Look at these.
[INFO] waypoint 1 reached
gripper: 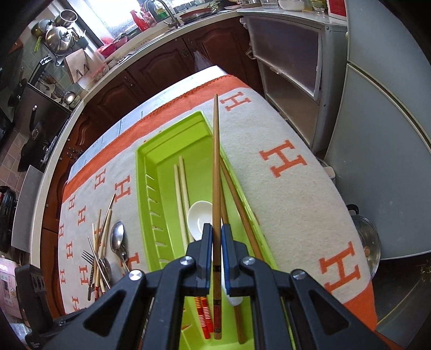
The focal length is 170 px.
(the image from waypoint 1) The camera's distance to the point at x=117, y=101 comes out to 80.7 centimeters.
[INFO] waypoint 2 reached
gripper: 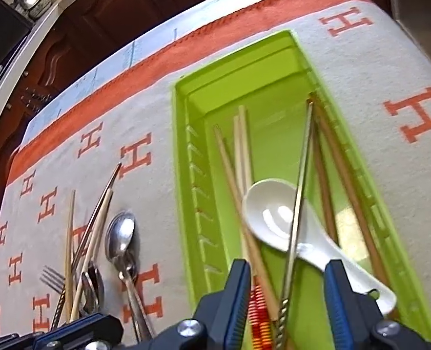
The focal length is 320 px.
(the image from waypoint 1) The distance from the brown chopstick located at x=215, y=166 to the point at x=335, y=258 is 15.5 centimeters.
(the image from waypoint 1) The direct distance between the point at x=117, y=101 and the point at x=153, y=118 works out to 76.9 centimeters.
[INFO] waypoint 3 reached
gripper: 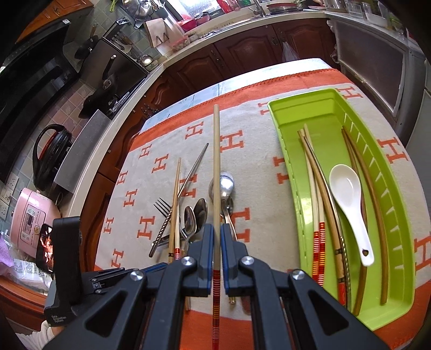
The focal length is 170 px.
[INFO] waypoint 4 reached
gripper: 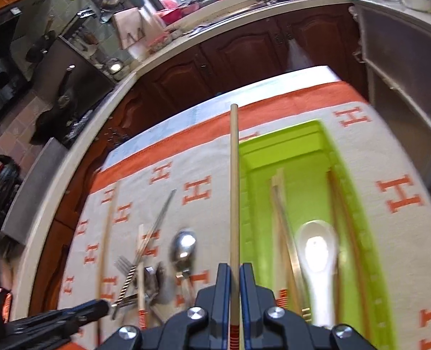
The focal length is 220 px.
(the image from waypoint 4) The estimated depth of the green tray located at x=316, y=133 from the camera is 25.6 centimeters.
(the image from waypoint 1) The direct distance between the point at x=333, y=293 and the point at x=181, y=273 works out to 15.9 centimeters.
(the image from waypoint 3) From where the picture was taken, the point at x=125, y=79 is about 80.0 centimeters away.
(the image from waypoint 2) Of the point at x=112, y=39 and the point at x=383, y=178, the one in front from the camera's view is the point at x=383, y=178.
